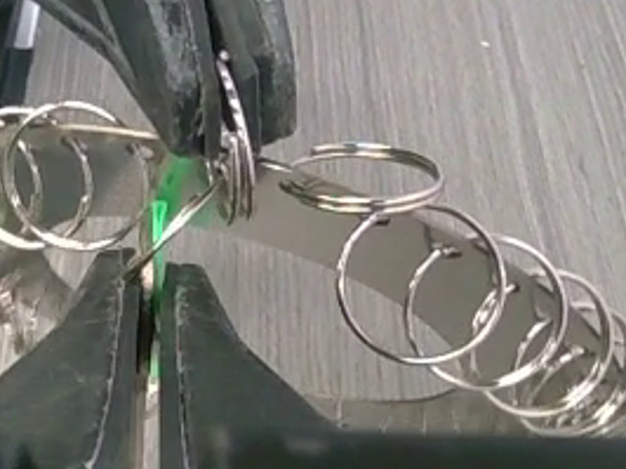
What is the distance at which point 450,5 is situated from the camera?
0.45 metres

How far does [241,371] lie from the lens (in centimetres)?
9.7

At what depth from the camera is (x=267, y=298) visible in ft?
1.21

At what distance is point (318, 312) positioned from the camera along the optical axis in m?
0.37

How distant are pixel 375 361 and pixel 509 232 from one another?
80 millimetres

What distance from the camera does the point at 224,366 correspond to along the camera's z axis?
0.321 ft

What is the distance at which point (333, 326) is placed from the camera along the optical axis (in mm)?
364

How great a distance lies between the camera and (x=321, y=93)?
424 millimetres

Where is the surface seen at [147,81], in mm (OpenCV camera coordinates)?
(-23, -22, 128)

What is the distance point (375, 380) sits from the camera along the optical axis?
1.160 ft

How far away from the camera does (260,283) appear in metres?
0.37

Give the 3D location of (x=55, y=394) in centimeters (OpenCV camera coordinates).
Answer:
(-2.5, 1.5, 8.7)

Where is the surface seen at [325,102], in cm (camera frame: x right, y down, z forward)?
(0.5, -6.0, 42.0)
